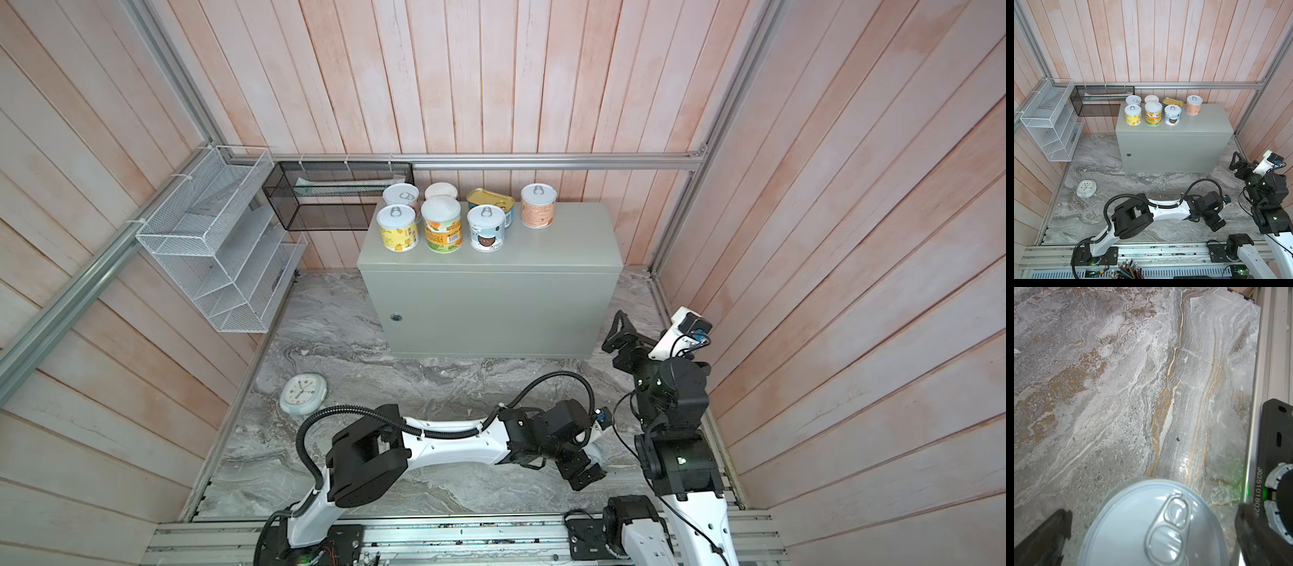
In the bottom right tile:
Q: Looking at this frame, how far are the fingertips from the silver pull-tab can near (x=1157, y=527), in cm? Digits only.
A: 0.8
